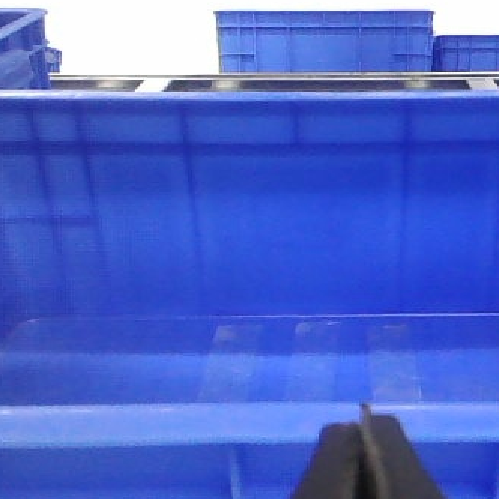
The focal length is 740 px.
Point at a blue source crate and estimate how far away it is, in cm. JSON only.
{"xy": [390, 41], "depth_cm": 148.2}
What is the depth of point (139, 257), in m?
0.501
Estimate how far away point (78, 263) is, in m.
0.502
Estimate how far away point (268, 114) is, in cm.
45.6
